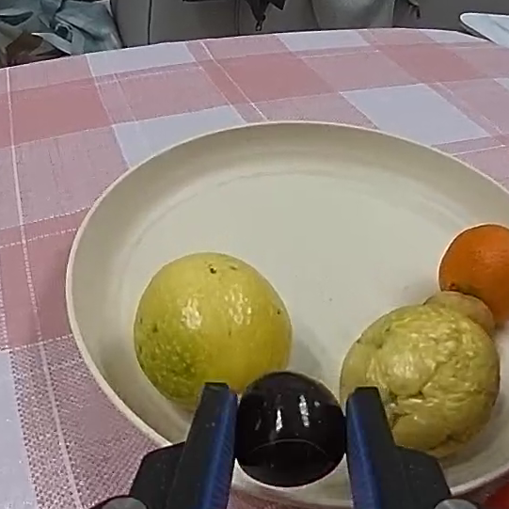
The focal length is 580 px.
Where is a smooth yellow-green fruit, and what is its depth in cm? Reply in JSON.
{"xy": [210, 324], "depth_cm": 15.7}
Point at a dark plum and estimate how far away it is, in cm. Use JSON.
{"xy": [290, 441], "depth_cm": 11.1}
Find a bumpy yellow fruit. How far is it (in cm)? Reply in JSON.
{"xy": [424, 371], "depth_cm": 14.8}
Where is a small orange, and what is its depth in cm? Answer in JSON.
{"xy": [492, 270], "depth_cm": 20.3}
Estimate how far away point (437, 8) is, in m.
1.21
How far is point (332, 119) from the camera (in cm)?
34.6
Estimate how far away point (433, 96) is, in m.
0.39
